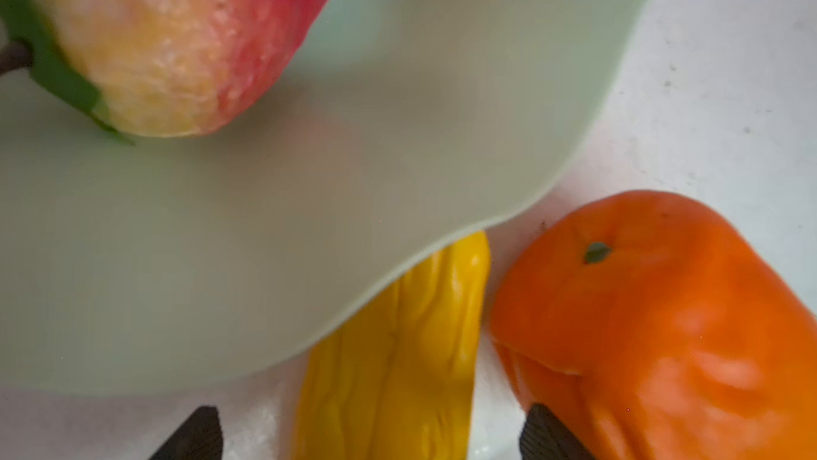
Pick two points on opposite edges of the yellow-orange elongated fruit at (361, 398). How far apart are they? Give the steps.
Actual size ≈ 4.5 cm
Edge pixels: (298, 391), (471, 412)
Size in the image = sqrt((471 - 298)^2 + (412 - 391)^2) = 174 px
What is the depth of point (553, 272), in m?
0.114
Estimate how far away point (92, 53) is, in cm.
7.2
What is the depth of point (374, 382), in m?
0.098
